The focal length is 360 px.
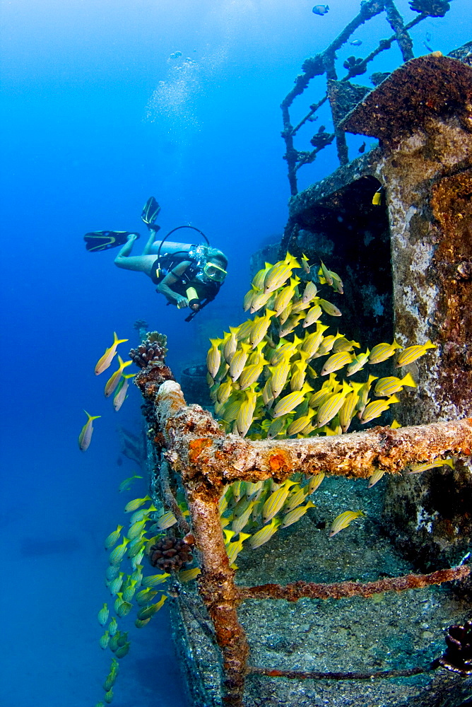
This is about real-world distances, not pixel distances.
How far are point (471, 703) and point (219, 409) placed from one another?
266 cm

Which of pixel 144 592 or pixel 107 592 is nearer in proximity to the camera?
pixel 144 592

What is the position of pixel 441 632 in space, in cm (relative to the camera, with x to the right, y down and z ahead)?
(136, 184, 241)

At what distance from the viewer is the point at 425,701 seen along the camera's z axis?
2096 mm

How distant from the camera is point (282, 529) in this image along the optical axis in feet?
12.7

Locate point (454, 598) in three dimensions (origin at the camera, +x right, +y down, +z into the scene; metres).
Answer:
(1.55, 1.74, 2.58)

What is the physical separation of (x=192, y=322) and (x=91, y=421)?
36.9 meters

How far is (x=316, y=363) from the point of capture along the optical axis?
6.12m

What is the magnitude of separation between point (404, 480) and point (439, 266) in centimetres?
181

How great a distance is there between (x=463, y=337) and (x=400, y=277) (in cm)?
75

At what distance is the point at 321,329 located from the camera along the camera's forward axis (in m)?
3.64

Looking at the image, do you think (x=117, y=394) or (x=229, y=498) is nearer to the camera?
(x=229, y=498)

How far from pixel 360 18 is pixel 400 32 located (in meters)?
2.77

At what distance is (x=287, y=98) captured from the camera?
10.4m

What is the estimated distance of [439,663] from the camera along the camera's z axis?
1913 millimetres

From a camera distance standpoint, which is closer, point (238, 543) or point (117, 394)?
point (238, 543)

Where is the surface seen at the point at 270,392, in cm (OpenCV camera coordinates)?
(33, 37, 347)

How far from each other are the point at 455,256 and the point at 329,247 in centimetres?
307

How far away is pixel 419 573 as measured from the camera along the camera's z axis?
2822 mm

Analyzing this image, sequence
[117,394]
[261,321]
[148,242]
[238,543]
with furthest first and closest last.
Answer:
1. [148,242]
2. [117,394]
3. [261,321]
4. [238,543]

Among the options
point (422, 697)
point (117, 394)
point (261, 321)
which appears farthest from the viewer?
point (117, 394)

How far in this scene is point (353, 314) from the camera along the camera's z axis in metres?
5.16

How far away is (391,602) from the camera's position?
109 inches
